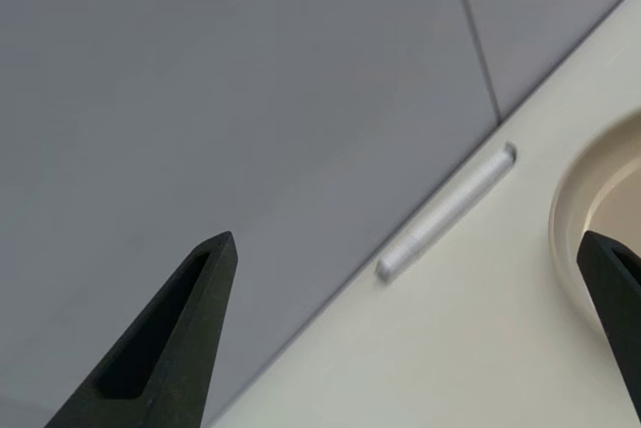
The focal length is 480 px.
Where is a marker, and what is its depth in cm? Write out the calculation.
Pixel: (401, 254)
Opposite edges: (378, 276), (514, 148)
Size in the image = sqrt((514 - 378)^2 + (276 - 148)^2) = 187 px
True size ≈ 16.5 cm
Depth = focal length * true size / size in the image = 480 * 16.5 / 187 = 42.4 cm
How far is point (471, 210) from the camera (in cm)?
41.3
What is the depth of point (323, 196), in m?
0.371
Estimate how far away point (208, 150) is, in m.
0.299
